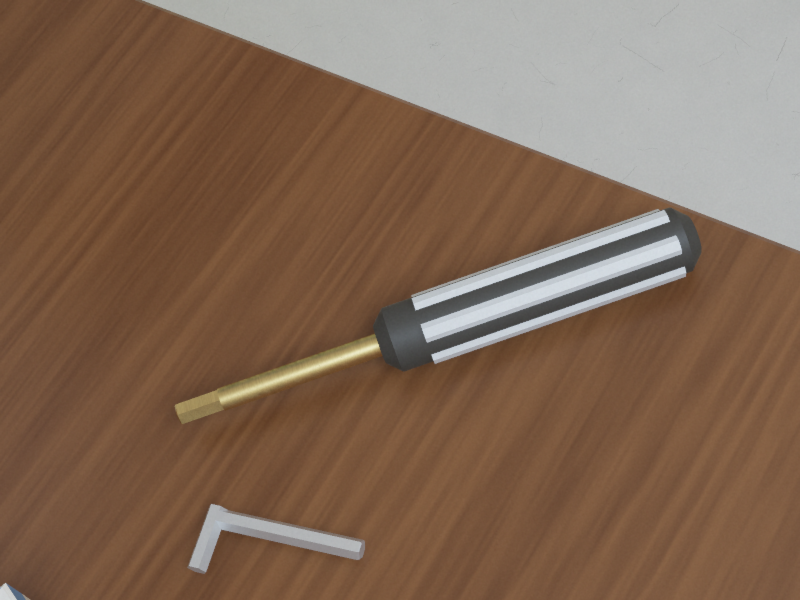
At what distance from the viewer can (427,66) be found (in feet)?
3.668

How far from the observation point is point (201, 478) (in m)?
0.288

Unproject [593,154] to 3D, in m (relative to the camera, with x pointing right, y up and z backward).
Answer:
(0.153, 0.115, -1.041)

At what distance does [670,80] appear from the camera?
106.1 centimetres

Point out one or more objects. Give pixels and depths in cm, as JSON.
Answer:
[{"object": "screwdriver", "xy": [493, 304], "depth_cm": 27.8}]

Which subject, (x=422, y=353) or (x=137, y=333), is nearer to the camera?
(x=422, y=353)

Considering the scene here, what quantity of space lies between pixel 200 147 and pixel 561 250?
4.11 inches

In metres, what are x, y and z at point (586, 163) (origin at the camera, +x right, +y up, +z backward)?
(0.147, 0.107, -1.038)

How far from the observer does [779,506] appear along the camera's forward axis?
260 millimetres

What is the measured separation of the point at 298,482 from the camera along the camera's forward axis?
283 millimetres

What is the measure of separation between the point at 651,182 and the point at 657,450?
76.9 cm

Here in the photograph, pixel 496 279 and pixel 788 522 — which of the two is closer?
pixel 788 522

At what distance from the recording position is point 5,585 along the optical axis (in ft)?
0.824

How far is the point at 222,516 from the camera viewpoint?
27.9 centimetres

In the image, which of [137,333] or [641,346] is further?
[137,333]

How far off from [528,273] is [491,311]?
11 mm

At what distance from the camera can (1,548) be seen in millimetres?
290

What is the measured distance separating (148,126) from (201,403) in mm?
90
